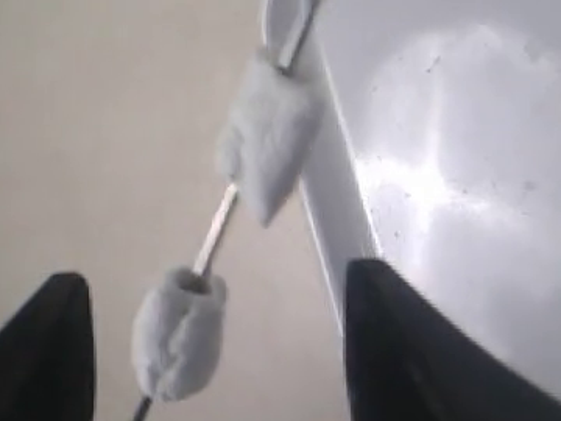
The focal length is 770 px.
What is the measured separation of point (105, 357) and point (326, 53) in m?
0.22

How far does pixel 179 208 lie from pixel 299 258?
0.08m

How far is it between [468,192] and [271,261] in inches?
3.61

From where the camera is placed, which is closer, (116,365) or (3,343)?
(3,343)

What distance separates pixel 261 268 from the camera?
293mm

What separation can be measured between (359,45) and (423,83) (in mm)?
27

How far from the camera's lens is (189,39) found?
313 mm

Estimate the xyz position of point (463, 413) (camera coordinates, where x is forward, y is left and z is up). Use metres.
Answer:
(0.080, -0.018, -0.019)

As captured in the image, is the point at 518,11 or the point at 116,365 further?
the point at 116,365

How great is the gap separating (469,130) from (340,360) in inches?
3.70

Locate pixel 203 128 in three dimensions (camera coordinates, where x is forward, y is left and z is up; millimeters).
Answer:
(312, 31, 33)

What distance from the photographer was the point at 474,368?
0.292 feet

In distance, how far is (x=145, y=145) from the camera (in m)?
0.35

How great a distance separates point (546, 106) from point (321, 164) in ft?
0.26

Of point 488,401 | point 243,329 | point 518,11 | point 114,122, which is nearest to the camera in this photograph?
point 488,401

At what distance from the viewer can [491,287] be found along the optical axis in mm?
217

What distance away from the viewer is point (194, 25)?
1.013 ft

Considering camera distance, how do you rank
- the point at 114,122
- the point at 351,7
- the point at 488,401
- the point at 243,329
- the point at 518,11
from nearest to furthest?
the point at 488,401
the point at 518,11
the point at 351,7
the point at 243,329
the point at 114,122

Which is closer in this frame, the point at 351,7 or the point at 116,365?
the point at 351,7

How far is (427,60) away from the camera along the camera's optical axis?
22.2 centimetres

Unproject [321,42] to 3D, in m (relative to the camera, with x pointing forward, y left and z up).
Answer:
(0.253, -0.014, 0.056)

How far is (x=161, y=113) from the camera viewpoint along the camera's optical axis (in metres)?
0.34

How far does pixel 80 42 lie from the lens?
1.283ft
